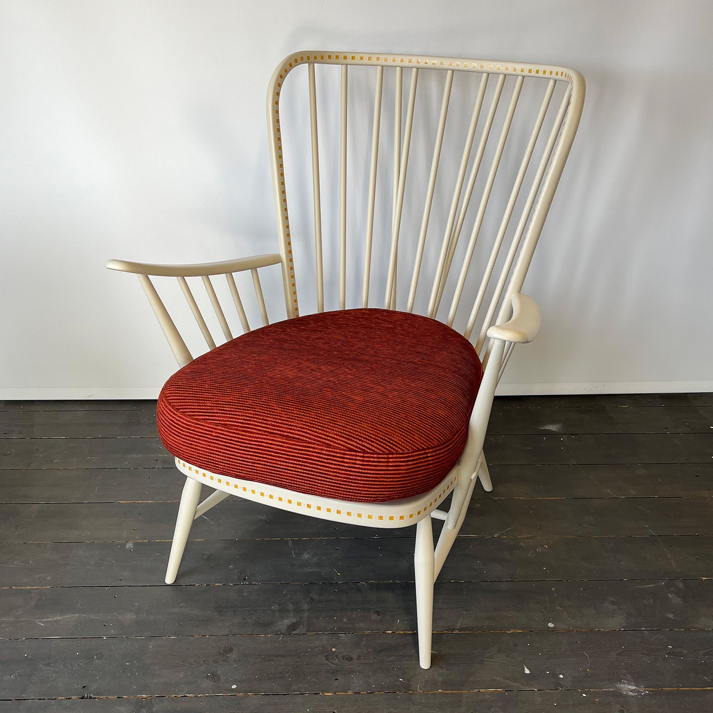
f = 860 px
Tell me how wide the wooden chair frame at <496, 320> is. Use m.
Around 0.709 metres.
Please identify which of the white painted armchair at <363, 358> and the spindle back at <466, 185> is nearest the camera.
The white painted armchair.
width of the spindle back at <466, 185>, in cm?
Around 56.5 centimetres.
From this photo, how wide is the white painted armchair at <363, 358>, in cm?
Around 65.3 centimetres.
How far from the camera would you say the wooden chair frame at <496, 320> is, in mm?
Around 1444 millimetres.
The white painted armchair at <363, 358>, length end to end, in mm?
Around 985 millimetres.
